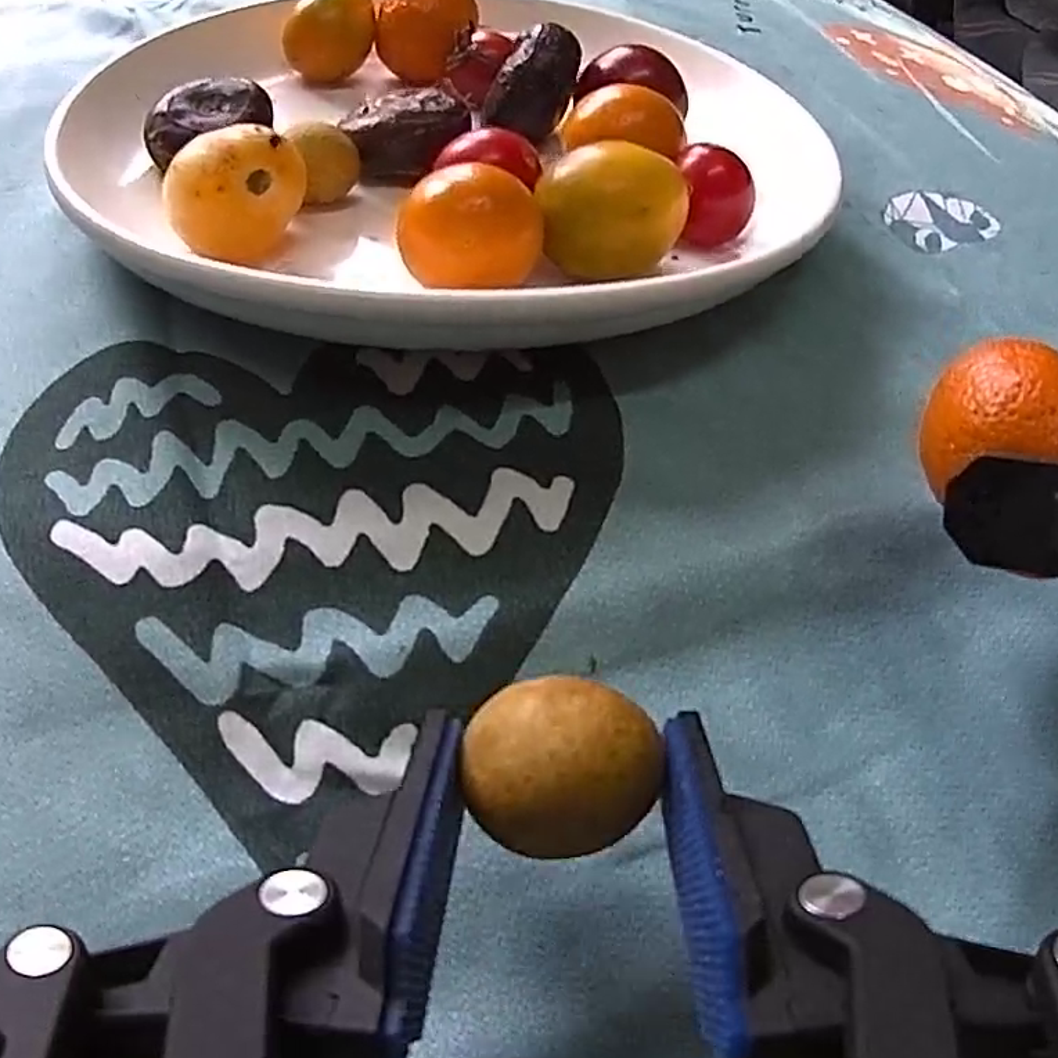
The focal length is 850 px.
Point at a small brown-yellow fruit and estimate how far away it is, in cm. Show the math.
Pixel: (560, 767)
Edges: (459, 767), (664, 767)
Apparent size = 664 - 459 = 205 px
Physical size ~ 2.8 cm
Distance from the camera = focal length * physical size / apparent size = 850 * 2.8 / 205 = 11.6 cm
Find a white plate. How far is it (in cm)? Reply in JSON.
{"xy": [780, 248], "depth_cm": 19.7}
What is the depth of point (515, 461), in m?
0.187
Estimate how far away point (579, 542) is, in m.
0.173
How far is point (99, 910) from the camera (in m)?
0.113
